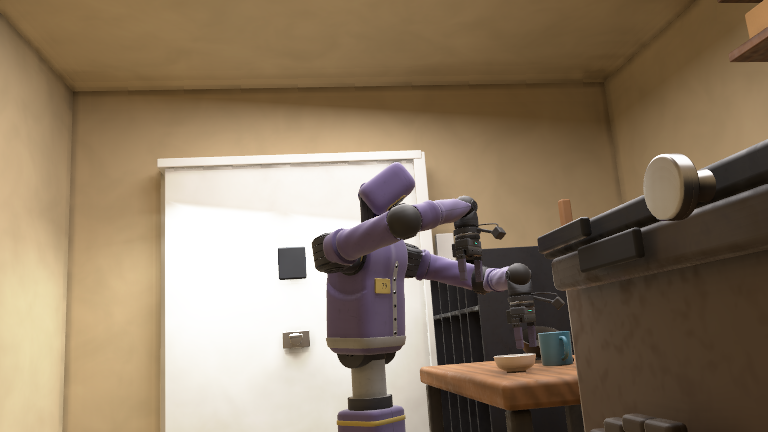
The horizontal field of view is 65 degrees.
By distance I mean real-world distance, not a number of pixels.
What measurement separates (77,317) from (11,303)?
707 millimetres

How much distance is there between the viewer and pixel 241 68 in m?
3.832

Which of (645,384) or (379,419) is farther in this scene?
(379,419)

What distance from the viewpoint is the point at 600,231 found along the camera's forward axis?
0.909 m

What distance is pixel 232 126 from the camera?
4.061m

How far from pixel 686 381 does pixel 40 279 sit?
11.274 feet

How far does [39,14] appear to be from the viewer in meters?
3.079

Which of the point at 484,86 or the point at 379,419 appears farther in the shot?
the point at 484,86

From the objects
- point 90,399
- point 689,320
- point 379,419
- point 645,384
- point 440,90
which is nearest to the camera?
point 689,320

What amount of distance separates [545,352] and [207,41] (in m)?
2.672

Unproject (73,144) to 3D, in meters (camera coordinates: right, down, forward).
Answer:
(-2.000, -0.461, 3.907)

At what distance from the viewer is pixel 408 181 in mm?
1692

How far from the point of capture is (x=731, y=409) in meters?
0.722

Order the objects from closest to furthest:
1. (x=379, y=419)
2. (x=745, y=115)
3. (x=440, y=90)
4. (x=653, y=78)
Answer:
1. (x=379, y=419)
2. (x=745, y=115)
3. (x=653, y=78)
4. (x=440, y=90)

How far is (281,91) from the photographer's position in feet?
13.631

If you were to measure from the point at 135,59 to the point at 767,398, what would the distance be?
3689 mm

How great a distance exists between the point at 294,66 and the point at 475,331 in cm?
212.3

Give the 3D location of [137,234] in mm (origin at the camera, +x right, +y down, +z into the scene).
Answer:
(-1560, 117, 3838)

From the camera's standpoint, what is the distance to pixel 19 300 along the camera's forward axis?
10.156 feet

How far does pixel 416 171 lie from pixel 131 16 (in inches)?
73.29

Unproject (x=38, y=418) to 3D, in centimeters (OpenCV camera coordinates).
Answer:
(-185.1, 108.5, 324.9)

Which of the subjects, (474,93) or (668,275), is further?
(474,93)

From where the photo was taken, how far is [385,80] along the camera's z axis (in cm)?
416.8
